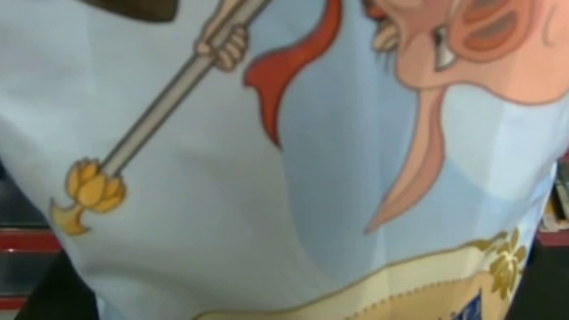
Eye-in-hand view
Query: How far away does the spot at pixel (13, 273) sit from the point where this was shot (centimetres)? Answer in JSON.
Result: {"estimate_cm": 98.5}
Query: Compute the depth of the spot at pixel (7, 185) in camera coordinates. Measure in centimetres. Answer in JSON.
Result: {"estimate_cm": 68.0}
Query: Need to know the nearer one: the spot at pixel (556, 224) or the spot at pixel (5, 214). Answer in JSON.
Result: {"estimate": "spot at pixel (5, 214)"}
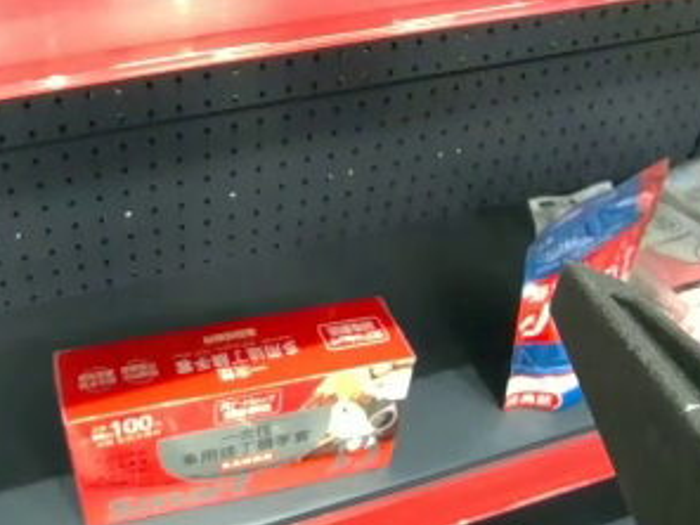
Query: How far away does the spot at pixel (365, 336) sit from the point where this was shot (centimetres)? Answer in JSON.
Result: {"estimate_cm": 54.8}
Query: Compute the depth of the spot at pixel (76, 374) in camera coordinates. Measure in centimetres. Answer in JSON.
Result: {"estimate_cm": 48.9}
Query: Need to know the nearer one: the spot at pixel (216, 351) or the spot at pixel (379, 209). Answer in JSON.
Result: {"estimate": "spot at pixel (216, 351)"}
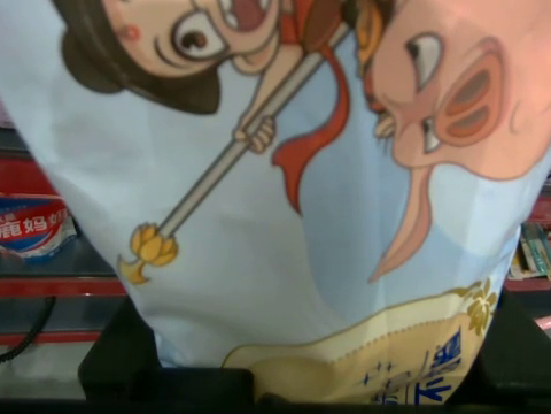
Query: How far away does the spot at pixel (41, 209) sit from the point where this was shot (centimetres)? Answer in JSON.
Result: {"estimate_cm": 59.9}
Query: Compute the depth of the spot at pixel (40, 230) in camera coordinates. Measure in centimetres. Answer in JSON.
Result: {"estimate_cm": 63.1}
Query: Need to know the nearer one: the spot at pixel (74, 250) or the spot at pixel (74, 354). Answer in JSON.
Result: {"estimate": "spot at pixel (74, 250)"}
